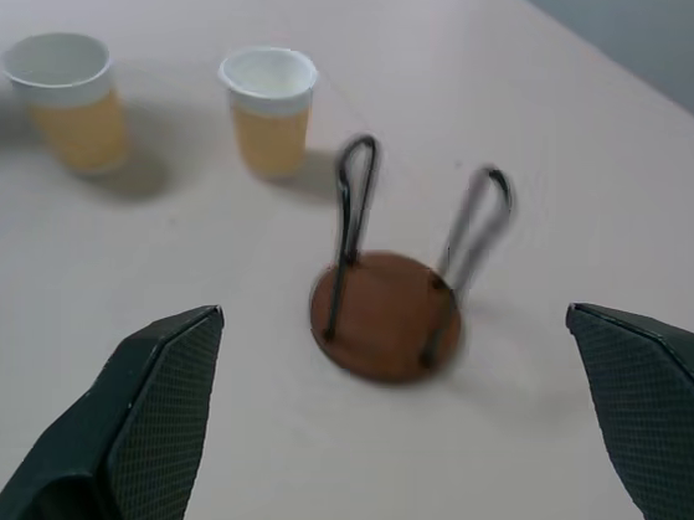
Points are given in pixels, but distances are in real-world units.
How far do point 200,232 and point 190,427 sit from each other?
305 millimetres

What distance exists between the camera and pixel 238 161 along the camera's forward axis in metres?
0.42

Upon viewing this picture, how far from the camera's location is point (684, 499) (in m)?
0.07

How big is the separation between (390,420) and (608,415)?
0.720ft

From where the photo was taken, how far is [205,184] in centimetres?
40.4

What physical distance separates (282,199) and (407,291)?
13.2 centimetres

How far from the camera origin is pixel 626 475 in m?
0.08

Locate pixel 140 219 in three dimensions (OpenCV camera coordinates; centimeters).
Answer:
(-15.7, -3.1, 37.1)

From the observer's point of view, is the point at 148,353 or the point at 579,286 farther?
the point at 579,286

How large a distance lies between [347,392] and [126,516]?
250 millimetres

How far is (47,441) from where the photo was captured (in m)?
0.06

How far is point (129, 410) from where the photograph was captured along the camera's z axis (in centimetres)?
6.3

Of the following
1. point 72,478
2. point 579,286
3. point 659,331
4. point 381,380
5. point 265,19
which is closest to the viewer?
point 72,478

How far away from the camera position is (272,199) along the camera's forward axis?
0.40m

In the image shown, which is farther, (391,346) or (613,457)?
(391,346)

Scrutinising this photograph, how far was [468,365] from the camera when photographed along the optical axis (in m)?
0.32

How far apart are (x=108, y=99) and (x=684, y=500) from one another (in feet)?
1.31

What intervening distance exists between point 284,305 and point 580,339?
254 millimetres

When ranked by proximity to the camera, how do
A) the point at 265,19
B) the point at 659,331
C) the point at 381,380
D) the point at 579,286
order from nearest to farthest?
the point at 659,331
the point at 381,380
the point at 579,286
the point at 265,19

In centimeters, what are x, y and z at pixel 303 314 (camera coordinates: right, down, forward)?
(-3.0, 3.7, 33.5)

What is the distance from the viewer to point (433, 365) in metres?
0.32

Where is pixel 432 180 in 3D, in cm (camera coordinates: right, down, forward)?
(7.6, -7.0, 43.6)

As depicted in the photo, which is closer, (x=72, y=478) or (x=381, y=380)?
(x=72, y=478)
